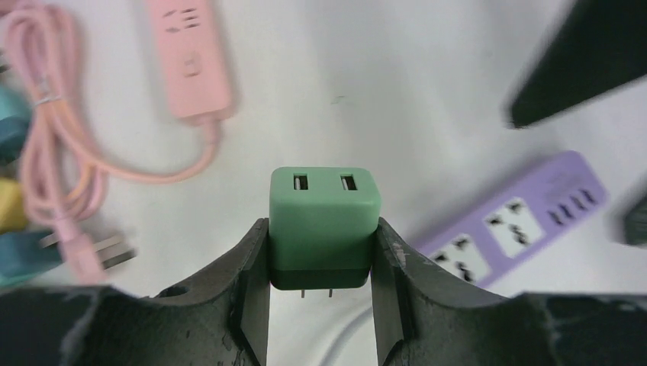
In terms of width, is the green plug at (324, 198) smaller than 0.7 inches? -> No.
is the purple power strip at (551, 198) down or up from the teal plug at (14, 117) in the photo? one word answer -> down
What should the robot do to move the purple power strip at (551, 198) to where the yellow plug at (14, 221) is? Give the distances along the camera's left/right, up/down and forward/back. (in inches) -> left: 15.1; down: 0.6; back: 0.5
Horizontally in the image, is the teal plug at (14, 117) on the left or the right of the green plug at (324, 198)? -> left
